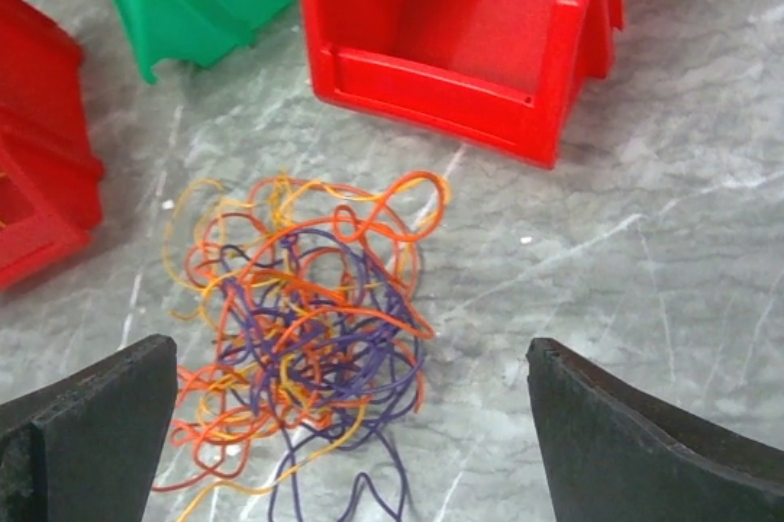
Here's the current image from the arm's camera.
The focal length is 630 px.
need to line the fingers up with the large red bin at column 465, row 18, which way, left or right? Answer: Right.
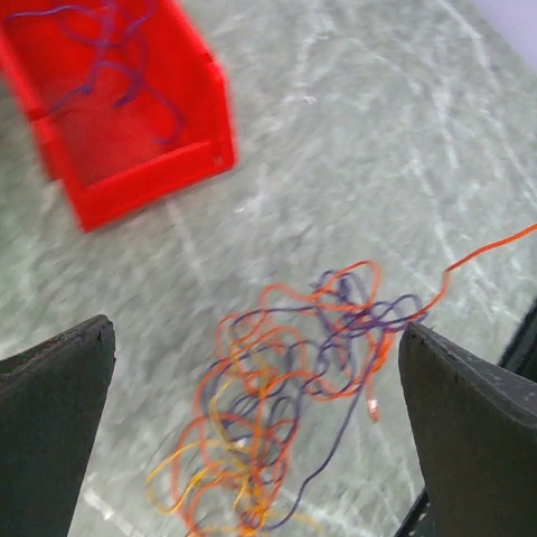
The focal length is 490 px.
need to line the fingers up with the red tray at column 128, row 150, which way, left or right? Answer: Left.
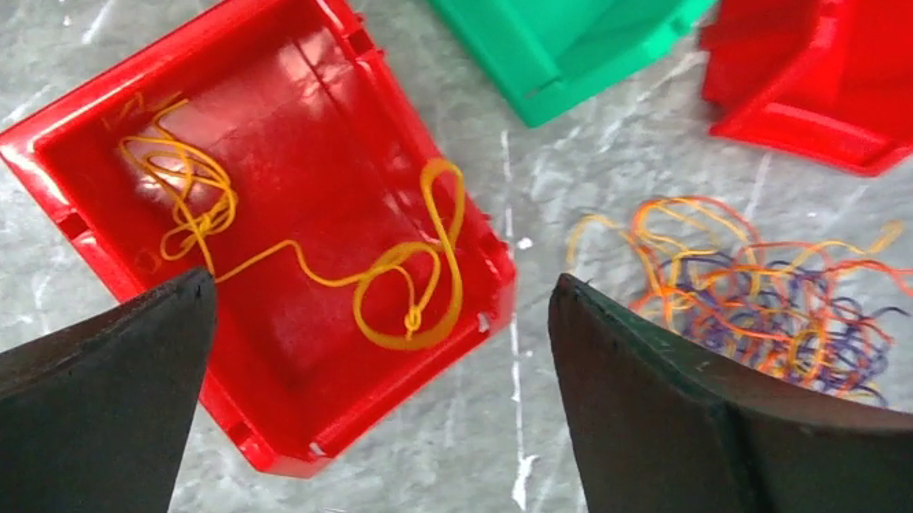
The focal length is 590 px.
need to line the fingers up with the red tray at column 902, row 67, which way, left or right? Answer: Right.
